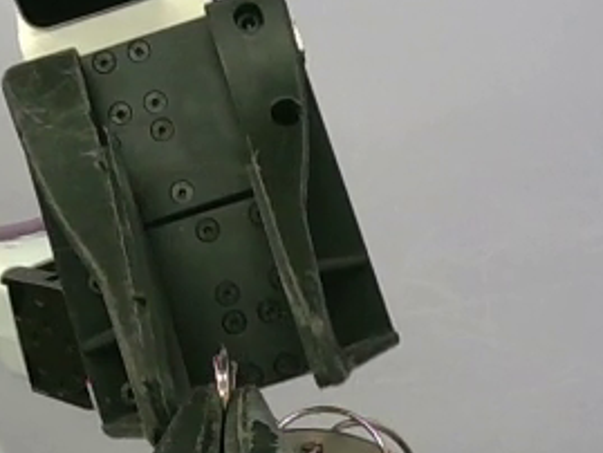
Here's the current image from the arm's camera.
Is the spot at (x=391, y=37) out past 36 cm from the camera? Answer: yes
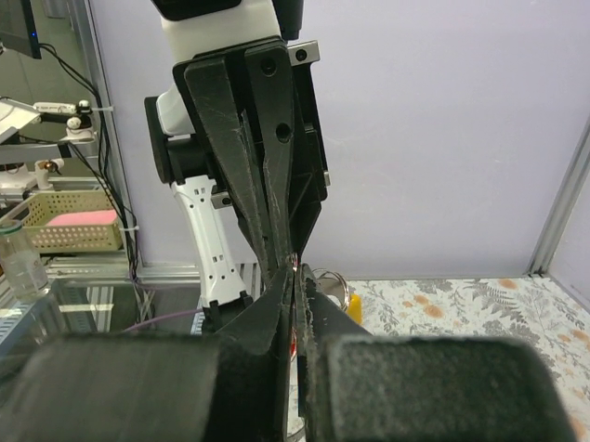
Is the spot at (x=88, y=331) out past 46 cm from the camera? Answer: yes
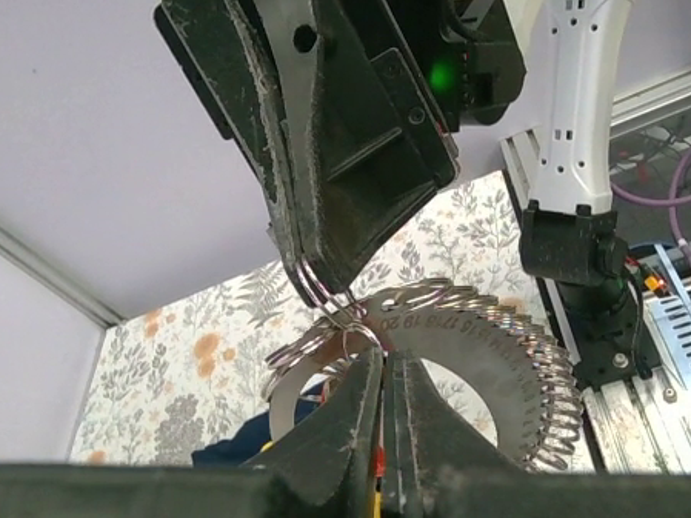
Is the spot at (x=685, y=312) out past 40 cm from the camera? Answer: yes
